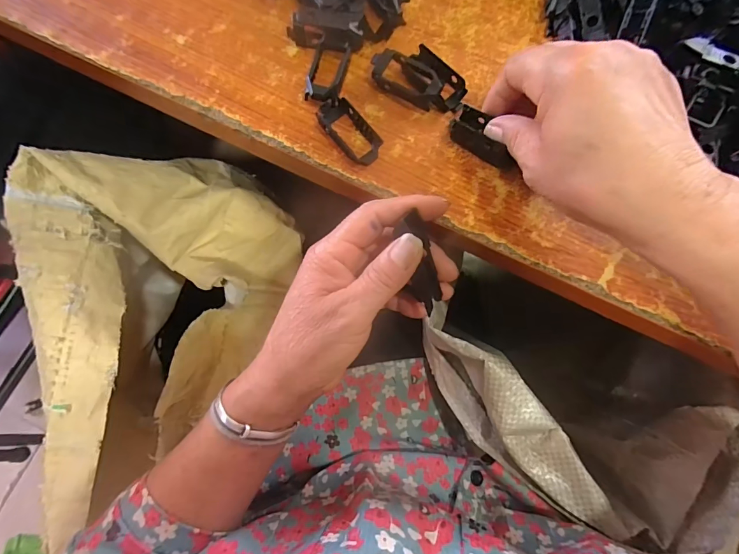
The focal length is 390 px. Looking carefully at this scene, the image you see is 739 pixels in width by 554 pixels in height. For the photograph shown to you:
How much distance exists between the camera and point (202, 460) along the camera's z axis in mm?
231

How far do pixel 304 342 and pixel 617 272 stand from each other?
0.201 meters

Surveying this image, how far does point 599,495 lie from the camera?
298mm

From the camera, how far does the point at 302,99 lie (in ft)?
0.871

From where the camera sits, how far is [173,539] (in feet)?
0.774

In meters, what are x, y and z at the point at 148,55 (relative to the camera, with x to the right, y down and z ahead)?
(-0.153, -0.154, 0.269)

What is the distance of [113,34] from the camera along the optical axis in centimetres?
27.2

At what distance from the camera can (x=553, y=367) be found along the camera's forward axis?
19.38 inches

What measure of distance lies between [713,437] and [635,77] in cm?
31.1

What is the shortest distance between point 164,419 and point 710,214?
1.379 ft

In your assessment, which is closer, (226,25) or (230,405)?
(230,405)

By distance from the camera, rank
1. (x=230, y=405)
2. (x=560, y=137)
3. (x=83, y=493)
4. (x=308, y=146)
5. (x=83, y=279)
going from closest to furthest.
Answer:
(x=560, y=137) → (x=230, y=405) → (x=308, y=146) → (x=83, y=493) → (x=83, y=279)

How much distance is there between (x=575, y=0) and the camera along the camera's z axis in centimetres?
27.0

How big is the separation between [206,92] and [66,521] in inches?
13.06

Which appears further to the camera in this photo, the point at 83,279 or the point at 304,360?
the point at 83,279

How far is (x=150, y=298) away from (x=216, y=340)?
0.949 ft

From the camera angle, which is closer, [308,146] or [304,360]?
[304,360]

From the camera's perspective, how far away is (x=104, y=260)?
0.358m

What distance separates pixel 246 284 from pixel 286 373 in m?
0.173

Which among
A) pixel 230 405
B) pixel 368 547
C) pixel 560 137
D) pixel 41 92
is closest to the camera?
pixel 560 137

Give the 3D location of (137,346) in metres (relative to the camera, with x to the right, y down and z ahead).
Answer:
(-0.375, 0.112, 0.624)

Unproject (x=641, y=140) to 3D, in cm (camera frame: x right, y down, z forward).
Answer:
(12.0, -6.0, 17.0)

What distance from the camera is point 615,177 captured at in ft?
0.567
